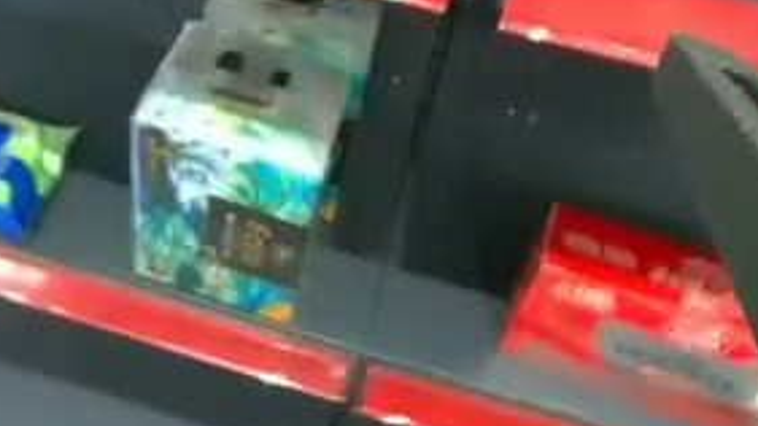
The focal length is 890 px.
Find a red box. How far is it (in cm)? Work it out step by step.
Position in the image: (627, 303)
Edges: (644, 379), (694, 245)
Span in the image = √((694 - 644)² + (379 - 245)²) = 143 px
Actual span ≈ 10.7 cm
Depth = focal length × actual span / span in the image = 890 × 10.7 / 143 = 66.6 cm
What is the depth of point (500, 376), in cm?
66.4
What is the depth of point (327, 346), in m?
0.662
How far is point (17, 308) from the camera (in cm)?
96.8
